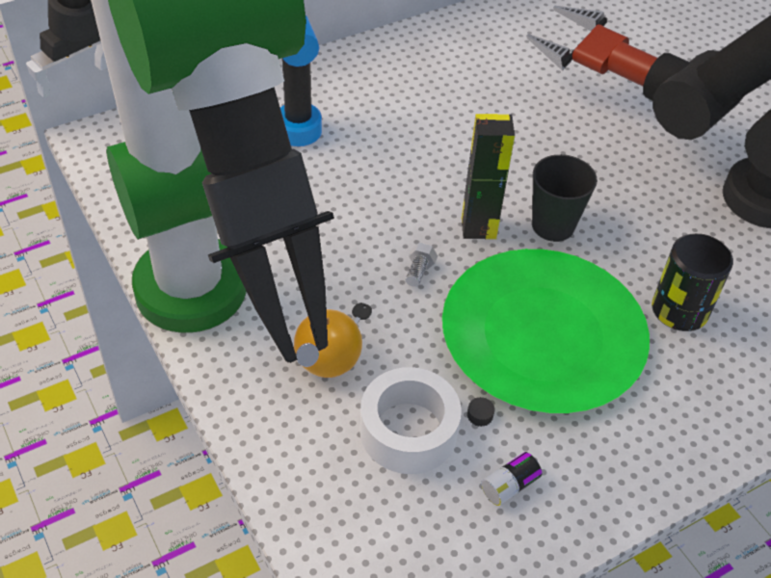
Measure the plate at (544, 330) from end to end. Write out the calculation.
Actual size ~ 25.6 cm
Edge pixels: (442, 313), (648, 348)
Apparent size = sqrt((648 - 442)**2 + (348 - 313)**2) = 209 px
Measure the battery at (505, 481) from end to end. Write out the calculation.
Actual size ~ 6.8 cm
Edge pixels: (486, 495), (537, 461)
Apparent size = sqrt((537 - 486)**2 + (495 - 461)**2) = 61 px
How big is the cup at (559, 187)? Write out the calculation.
Actual size ~ 11.4 cm
Edge pixels: (537, 234), (574, 157)
Apparent size = sqrt((574 - 537)**2 + (234 - 157)**2) = 85 px
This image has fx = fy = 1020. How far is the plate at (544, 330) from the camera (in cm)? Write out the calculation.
Distance = focal length * actual size / apparent size = 1020 * 25.6 / 209 = 124.9 cm
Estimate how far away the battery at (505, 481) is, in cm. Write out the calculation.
Distance = focal length * actual size / apparent size = 1020 * 6.8 / 61 = 113.7 cm
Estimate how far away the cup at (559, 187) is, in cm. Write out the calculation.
Distance = focal length * actual size / apparent size = 1020 * 11.4 / 85 = 136.8 cm
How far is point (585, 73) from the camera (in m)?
1.62
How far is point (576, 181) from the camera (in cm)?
136.7
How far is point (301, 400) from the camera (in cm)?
119.9
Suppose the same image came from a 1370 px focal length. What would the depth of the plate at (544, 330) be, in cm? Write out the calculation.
Distance = focal length * actual size / apparent size = 1370 * 25.6 / 209 = 167.8 cm
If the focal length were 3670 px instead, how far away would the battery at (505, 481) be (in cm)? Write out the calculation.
Distance = focal length * actual size / apparent size = 3670 * 6.8 / 61 = 409.1 cm
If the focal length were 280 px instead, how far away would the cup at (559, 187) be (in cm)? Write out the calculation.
Distance = focal length * actual size / apparent size = 280 * 11.4 / 85 = 37.6 cm
